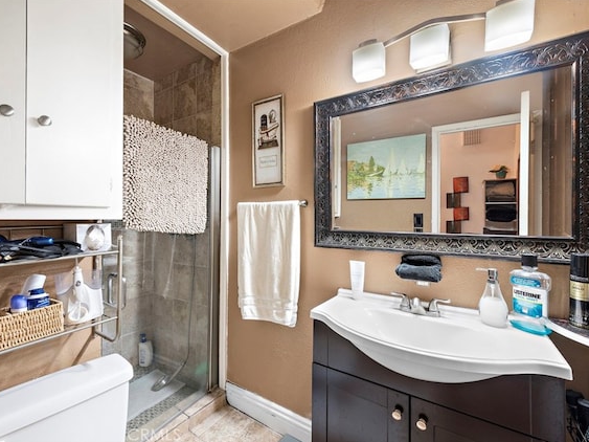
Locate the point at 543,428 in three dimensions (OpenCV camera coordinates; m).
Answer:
(0.62, 0.51, 0.68)

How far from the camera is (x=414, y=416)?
82cm

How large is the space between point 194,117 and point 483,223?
173 centimetres

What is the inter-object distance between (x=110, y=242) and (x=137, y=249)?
2.38ft

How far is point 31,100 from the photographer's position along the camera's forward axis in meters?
0.80

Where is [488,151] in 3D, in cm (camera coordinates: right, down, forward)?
(71, -26, 101)

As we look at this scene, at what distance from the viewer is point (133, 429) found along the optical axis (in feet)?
4.22

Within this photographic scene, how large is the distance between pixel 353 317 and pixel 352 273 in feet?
0.62

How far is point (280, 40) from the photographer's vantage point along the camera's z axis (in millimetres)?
1483

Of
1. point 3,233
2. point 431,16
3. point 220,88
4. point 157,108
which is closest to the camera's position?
point 3,233

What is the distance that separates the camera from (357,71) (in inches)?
46.9

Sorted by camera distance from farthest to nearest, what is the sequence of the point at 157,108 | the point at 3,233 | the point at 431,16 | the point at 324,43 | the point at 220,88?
1. the point at 157,108
2. the point at 220,88
3. the point at 324,43
4. the point at 431,16
5. the point at 3,233

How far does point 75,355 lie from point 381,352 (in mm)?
1214

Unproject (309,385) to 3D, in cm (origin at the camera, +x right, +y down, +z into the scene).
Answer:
(7, 84, 137)

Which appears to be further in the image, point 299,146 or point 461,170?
point 299,146

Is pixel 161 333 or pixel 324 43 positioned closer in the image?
pixel 324 43

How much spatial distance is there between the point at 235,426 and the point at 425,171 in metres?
1.62

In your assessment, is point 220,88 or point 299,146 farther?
point 220,88

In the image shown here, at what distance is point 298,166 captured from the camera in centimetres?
142

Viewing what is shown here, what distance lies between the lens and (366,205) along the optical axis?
1244mm

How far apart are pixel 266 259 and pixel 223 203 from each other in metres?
0.49

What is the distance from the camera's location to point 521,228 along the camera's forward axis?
95cm

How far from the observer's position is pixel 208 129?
1721mm
